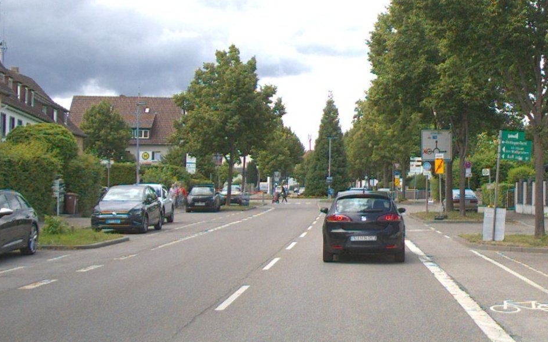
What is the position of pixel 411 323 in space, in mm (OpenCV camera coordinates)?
(1559, 1657, 10630)

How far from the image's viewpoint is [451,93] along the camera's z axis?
41487mm

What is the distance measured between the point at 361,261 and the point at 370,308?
797 centimetres

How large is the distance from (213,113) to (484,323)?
59052 mm

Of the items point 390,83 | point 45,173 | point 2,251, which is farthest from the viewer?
point 390,83

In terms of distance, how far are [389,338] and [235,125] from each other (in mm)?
58461

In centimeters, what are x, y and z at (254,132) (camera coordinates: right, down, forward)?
(-141, -269, 7030)

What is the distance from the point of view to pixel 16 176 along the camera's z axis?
3516cm

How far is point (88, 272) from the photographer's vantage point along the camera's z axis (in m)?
17.9

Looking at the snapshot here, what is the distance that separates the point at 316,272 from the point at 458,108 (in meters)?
26.9

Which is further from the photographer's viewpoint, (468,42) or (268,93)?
(268,93)

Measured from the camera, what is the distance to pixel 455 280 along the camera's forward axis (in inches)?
609

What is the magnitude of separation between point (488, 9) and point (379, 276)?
9.85m

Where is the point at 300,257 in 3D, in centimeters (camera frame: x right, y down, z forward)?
(61, 184, 2119)

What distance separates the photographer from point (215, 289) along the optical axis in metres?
14.8

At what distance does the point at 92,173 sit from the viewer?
45.8m

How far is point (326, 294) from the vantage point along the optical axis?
1355cm

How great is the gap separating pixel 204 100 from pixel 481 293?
57.6 m

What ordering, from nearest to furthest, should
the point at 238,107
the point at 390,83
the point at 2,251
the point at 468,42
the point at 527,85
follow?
the point at 2,251
the point at 468,42
the point at 527,85
the point at 390,83
the point at 238,107

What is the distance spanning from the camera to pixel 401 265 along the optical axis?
18.7 m

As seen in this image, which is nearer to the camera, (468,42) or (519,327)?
(519,327)

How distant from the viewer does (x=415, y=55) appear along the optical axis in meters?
42.3

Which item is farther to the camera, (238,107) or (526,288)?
(238,107)
